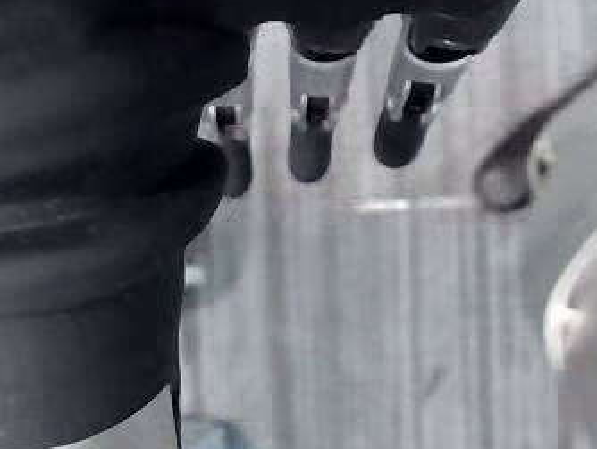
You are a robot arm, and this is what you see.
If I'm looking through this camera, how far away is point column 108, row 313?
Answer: ~6 cm.
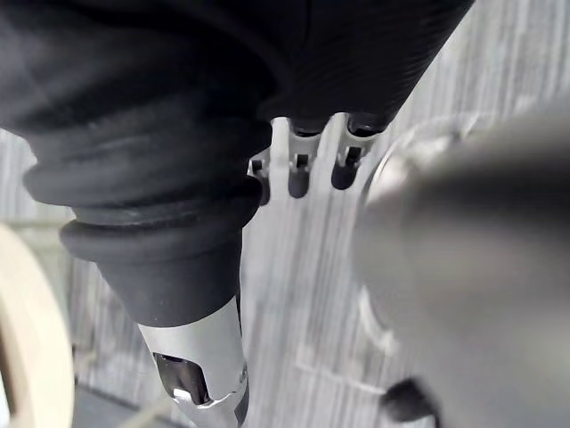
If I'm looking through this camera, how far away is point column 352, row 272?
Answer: ~58 cm.
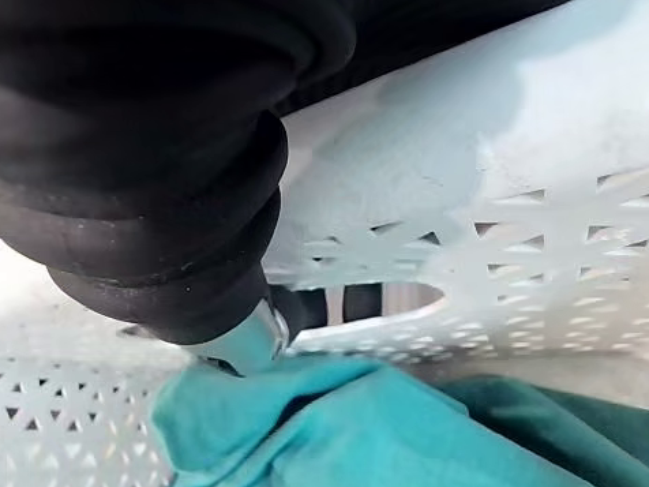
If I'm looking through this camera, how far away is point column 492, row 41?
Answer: ~7 cm.
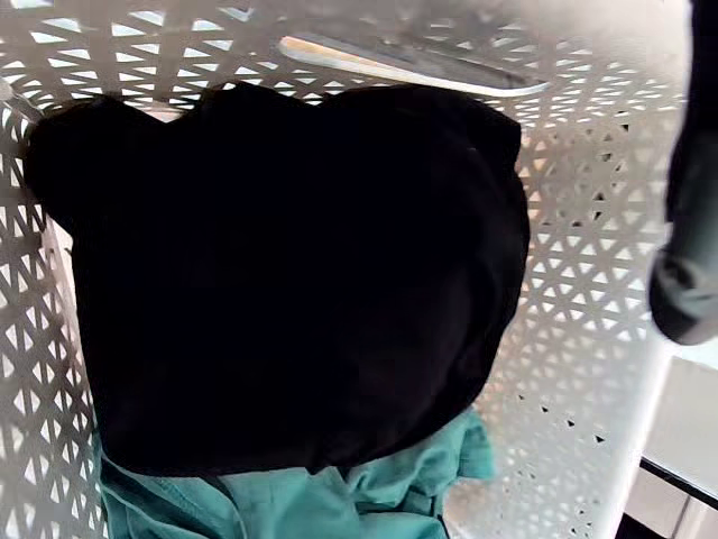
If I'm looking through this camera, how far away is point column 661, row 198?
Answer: ~11 cm.
